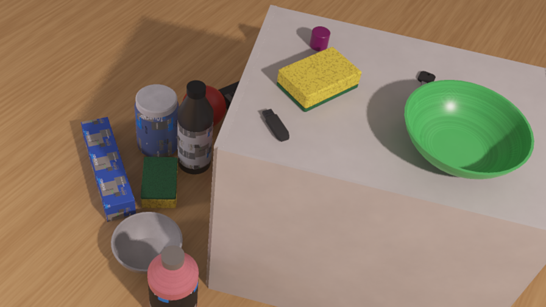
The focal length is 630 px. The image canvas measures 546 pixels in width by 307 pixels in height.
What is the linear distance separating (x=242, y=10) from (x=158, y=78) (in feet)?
0.947

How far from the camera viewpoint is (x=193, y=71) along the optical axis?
4.116 feet

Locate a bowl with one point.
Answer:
[144, 239]

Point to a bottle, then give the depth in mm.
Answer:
[195, 130], 1000 mm

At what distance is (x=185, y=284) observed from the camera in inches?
32.56

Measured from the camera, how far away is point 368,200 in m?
0.714

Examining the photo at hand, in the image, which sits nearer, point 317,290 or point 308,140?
point 308,140

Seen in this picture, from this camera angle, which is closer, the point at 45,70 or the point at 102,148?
the point at 102,148

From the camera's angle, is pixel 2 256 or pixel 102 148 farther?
pixel 102 148

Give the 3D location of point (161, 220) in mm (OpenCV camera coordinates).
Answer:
(-173, 104, 979)

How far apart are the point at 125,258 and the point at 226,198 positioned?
10.46 inches

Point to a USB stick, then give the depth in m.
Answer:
(276, 125), 0.728 m

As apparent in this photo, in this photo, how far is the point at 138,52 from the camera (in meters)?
1.273

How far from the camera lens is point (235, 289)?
0.927 metres

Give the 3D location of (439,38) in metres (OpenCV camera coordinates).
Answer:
(0.372, -0.258, 1.415)

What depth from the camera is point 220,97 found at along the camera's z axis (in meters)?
1.123

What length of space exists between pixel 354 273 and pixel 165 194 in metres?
0.347

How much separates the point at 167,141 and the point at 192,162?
0.057 metres

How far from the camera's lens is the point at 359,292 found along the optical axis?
858mm

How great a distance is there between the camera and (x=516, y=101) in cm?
81.8
